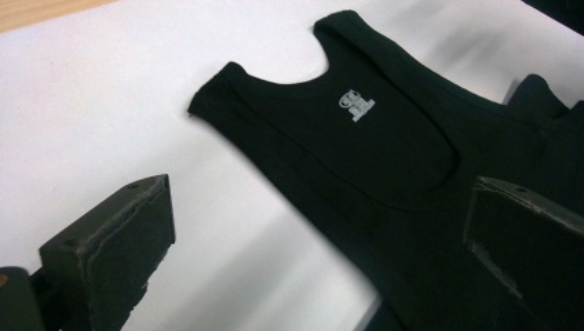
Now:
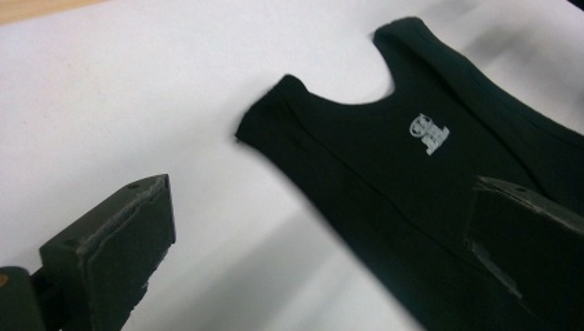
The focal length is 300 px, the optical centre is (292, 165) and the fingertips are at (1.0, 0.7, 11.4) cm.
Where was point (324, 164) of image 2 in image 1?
[261, 131]
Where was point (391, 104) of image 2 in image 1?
[323, 82]
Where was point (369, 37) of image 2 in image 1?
[310, 29]
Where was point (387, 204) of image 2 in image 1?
[314, 160]
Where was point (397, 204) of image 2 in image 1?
[323, 160]
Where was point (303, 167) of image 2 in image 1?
[244, 133]
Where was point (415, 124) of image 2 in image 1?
[344, 98]
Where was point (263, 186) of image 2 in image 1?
[212, 150]
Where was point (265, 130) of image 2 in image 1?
[212, 106]
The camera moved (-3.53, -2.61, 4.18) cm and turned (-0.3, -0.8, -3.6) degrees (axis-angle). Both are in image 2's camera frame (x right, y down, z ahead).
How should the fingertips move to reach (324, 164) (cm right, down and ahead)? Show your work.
Same point in image 1: (261, 131)
Lens distortion: small
With the camera's turn undone = (261, 131) rotated by (0.3, 0.8, 3.6) degrees = (267, 128)
Parallax in x = 267 - 324 = -57 px
Pixels from centre = 267 - 292 = -25 px
Depth = (focal length * move right - pixels from centre * move ahead) / parallax = (300 * (-3.53) - (-25) * 4.18) / (-57) = (-1059 - (-104.5)) / (-57) = -954.5 / (-57) = 16.7 cm
Right of the camera = (x - centre x) * depth / focal length = (324 - 292) * 16.7 / 300 = 1.8 cm
Down from the camera = (y - centre y) * depth / focal length = (164 - 165) * 16.7 / 300 = -0.1 cm
Offset = (right, down, depth) - fingertips = (1.8, -0.1, 16.7) - (1.0, 0.7, 11.4) = (0.8, -0.8, 5.3) cm
Between the fingers? no
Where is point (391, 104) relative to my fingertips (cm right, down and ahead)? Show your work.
Same point in image 1: (323, 82)
Lens distortion: small
With the camera's turn undone = (323, 82) rotated by (0.3, 0.8, 3.6) degrees = (333, 82)
Parallax in x = 333 - 391 = -58 px
Pixels from centre = 333 - 292 = 41 px
Depth = (focal length * move right - pixels from centre * move ahead) / parallax = (300 * (-3.53) - 41 * 4.18) / (-58) = (-1059 - 171.38) / (-58) = -1230.38 / (-58) = 21.2 cm
Right of the camera = (x - centre x) * depth / focal length = (391 - 292) * 21.2 / 300 = 7.0 cm
Down from the camera = (y - centre y) * depth / focal length = (104 - 165) * 21.2 / 300 = -4.3 cm
Offset = (right, down, depth) - fingertips = (7.0, -4.3, 21.2) - (1.0, 0.7, 11.4) = (6.0, -5.0, 9.8) cm
Between the fingers? no
